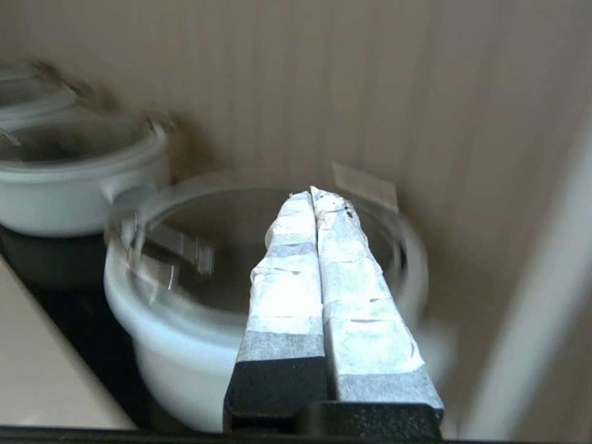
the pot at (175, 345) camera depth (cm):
31.9
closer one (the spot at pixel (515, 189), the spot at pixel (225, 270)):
spot at pixel (515, 189)
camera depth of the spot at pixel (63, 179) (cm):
56.9
